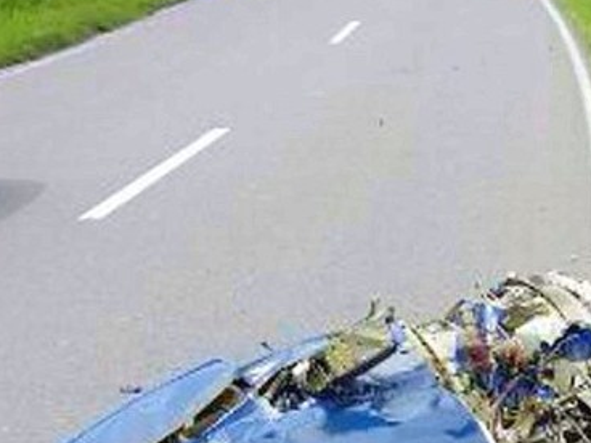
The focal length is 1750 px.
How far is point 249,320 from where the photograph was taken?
747 centimetres

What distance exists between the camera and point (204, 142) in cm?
1287

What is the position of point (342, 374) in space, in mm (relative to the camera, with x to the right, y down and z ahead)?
(136, 442, 5069)

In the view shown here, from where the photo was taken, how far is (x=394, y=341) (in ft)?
17.2

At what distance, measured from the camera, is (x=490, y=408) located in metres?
5.12

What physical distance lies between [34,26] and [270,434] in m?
17.1

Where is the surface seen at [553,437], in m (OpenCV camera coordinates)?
(0.73, 0.62, 5.06)

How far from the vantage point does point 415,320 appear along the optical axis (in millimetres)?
7405

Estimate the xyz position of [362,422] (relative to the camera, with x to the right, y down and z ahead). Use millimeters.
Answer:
(185, 562, 4916)

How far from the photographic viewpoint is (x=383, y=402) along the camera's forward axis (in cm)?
503

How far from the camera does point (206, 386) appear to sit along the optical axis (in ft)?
17.5

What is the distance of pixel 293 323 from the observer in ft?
24.3

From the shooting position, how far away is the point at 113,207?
1023 cm
